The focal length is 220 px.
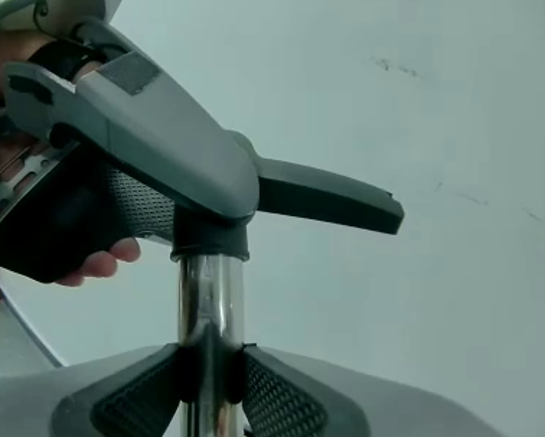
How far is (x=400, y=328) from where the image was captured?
29.4 cm

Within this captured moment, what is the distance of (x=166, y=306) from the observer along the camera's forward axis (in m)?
0.337

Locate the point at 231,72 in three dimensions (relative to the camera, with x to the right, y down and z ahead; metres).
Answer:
(-0.054, -0.234, 0.312)

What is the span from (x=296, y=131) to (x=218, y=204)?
0.809 feet

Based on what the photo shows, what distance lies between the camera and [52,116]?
0.194 feet

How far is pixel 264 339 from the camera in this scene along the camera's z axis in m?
0.325

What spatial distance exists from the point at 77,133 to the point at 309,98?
300 mm

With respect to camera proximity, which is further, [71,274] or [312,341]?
[312,341]

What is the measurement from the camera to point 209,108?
1.060 feet

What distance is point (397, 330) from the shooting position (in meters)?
0.295

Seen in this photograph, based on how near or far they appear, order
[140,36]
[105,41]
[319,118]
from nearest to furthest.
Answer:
[105,41] → [319,118] → [140,36]

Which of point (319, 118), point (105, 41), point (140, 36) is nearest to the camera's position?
point (105, 41)

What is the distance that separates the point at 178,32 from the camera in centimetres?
32.1

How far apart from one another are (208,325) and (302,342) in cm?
29.5

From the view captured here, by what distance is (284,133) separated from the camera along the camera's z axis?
0.307 meters

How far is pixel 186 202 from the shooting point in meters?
0.090

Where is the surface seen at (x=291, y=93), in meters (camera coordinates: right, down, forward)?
(0.035, -0.180, 0.301)

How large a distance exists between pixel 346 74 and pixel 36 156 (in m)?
0.359

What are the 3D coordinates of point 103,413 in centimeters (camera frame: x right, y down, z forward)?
(-3.5, 4.5, 2.8)

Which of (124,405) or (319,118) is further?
(319,118)

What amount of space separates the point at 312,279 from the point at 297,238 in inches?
2.43

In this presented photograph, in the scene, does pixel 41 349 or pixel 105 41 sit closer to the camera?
pixel 105 41

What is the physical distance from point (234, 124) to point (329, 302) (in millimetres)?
298
